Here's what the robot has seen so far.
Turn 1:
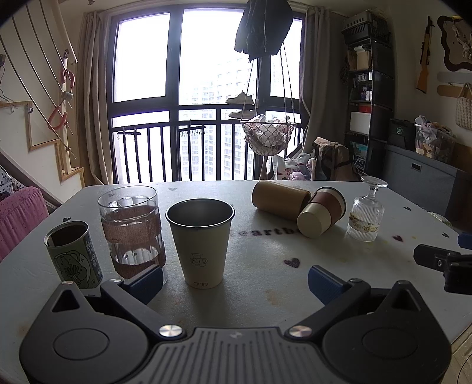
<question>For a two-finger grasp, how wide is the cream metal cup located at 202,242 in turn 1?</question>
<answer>65 mm</answer>
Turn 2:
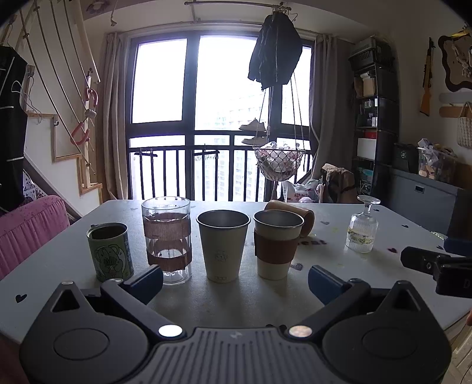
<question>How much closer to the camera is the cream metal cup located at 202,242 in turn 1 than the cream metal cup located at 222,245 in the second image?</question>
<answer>73 mm</answer>
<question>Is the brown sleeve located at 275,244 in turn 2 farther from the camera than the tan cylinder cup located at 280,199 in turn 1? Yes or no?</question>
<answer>No</answer>
